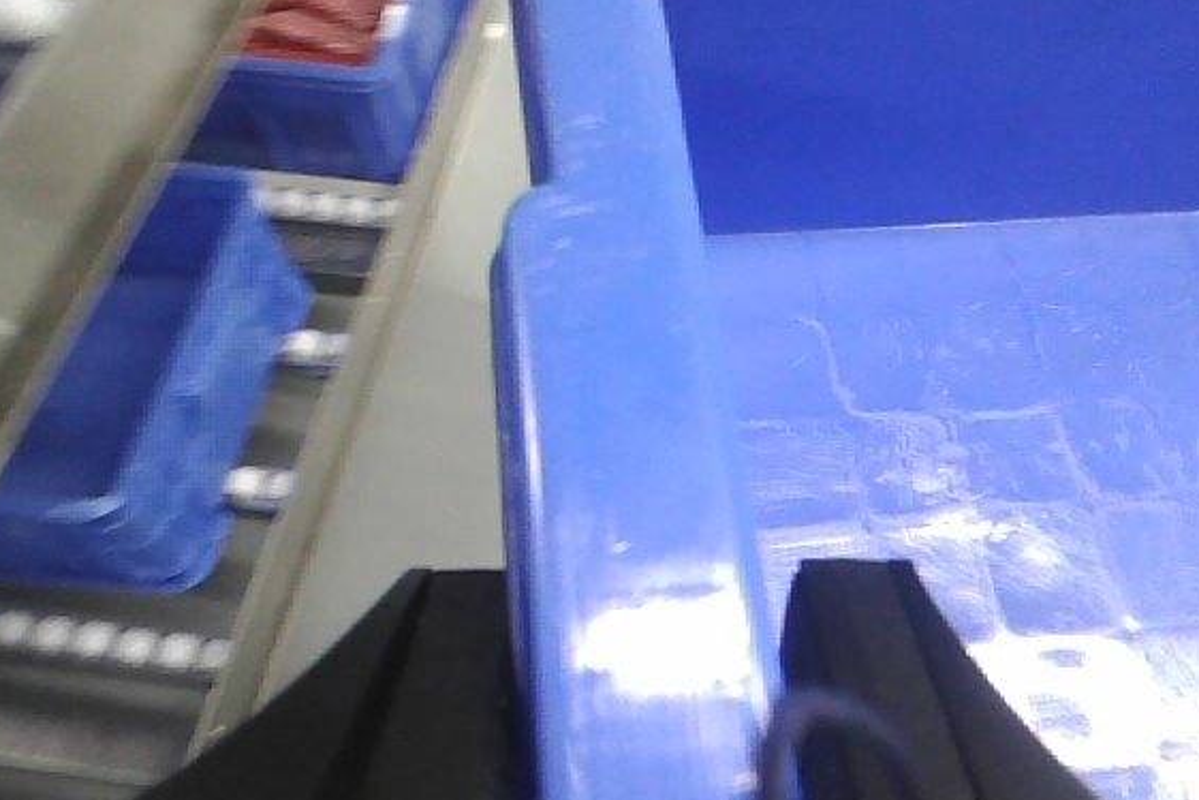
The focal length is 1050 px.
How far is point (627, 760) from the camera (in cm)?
8.6
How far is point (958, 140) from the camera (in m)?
0.312
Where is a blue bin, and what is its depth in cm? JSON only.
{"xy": [120, 525], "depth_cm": 80.4}
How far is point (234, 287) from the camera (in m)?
0.876
